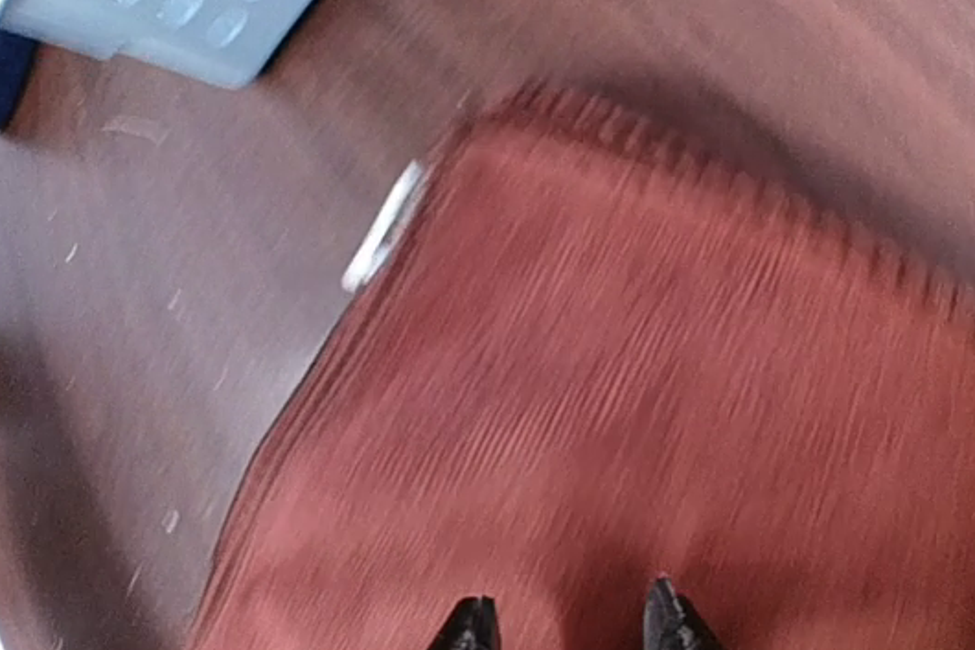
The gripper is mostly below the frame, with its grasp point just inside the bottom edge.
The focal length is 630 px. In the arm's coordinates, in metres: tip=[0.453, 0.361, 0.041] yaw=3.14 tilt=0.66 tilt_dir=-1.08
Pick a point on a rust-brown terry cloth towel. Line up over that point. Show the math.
Rust-brown terry cloth towel: pixel (620, 367)
Where the gripper would land: (590, 607)
Error right in the image ≈ 0.006 m
Error up in the image ≈ 0.043 m
Image right, in the arm's axes = (cos(yaw), sin(yaw)) = (cos(3.14), sin(3.14)) = (-1.000, 0.002)
Image up, in the arm's axes = (-sin(yaw), cos(yaw)) = (-0.002, -1.000)
Move = error right · image right + error up · image up = 0.006 · (-1.000, 0.002) + 0.043 · (-0.002, -1.000) = (-0.006, -0.043) m
Target = tip + move = (0.453, 0.361) + (-0.006, -0.043) = (0.447, 0.318) m
Distance to move = √((-0.006)² + (-0.043)²) = 0.043 m
Lined up already (within 0.02 m)? 0.043 ≥ 0.02, so no
